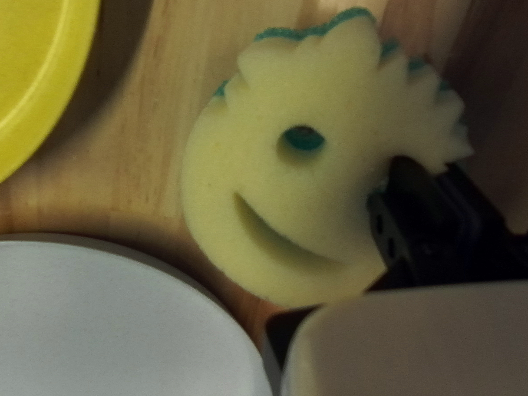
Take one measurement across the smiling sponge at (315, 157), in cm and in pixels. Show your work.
Real size ~ 9.4 cm
Opposite edges: (228, 275), (398, 46)
Size in the image = sqrt((398 - 228)**2 + (275 - 46)**2) = 285 px
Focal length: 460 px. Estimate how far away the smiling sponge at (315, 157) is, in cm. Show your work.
Distance from the camera = focal length * real size / size in the image = 460 * 9.4 / 285 = 15.2 cm
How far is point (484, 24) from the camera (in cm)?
19.9
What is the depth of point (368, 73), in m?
0.134
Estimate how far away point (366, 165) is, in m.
0.146
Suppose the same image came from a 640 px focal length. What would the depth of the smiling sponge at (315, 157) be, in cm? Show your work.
Distance from the camera = focal length * real size / size in the image = 640 * 9.4 / 285 = 21.1 cm
